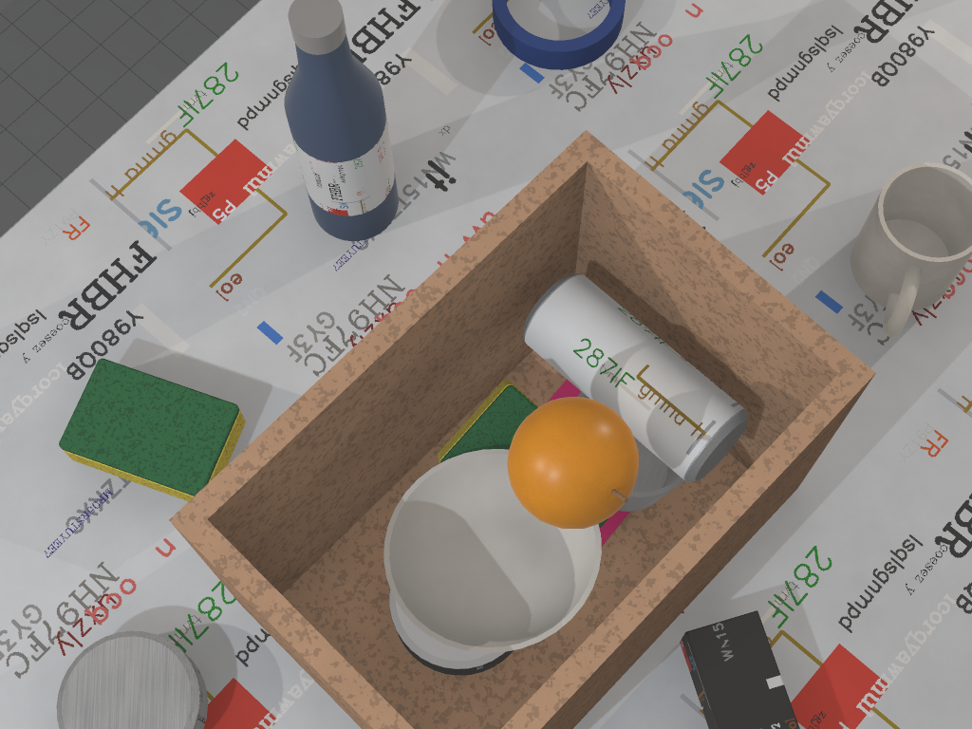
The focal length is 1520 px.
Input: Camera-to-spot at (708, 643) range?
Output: approx. 903 millimetres
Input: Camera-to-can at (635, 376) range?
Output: approx. 853 millimetres
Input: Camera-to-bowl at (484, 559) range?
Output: approx. 829 millimetres
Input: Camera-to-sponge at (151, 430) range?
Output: approx. 959 millimetres
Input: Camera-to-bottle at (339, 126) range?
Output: approx. 897 millimetres
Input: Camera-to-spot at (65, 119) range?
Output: approx. 1960 millimetres
